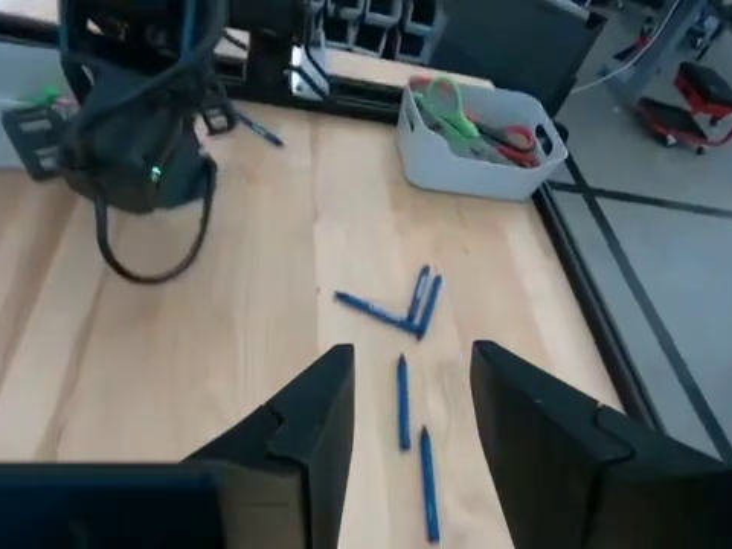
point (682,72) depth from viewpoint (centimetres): 282.6
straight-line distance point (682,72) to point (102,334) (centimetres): 339.5
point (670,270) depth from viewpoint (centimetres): 211.8
